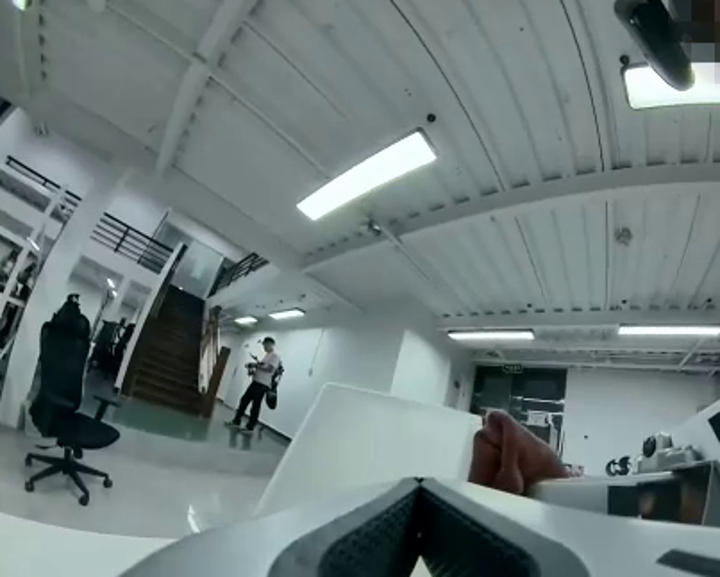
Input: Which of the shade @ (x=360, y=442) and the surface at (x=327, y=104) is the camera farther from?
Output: the surface at (x=327, y=104)
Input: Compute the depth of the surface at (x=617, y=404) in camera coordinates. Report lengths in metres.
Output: Depth: 2.737 m.
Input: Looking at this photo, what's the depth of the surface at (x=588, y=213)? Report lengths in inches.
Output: Depth: 66.8 in.
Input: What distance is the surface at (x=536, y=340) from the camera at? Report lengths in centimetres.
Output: The camera is 350.6 cm from the surface at (x=536, y=340).
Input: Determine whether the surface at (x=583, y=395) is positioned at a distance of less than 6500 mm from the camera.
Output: yes
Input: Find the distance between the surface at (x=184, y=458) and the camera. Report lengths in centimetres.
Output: The depth is 241.8 cm.
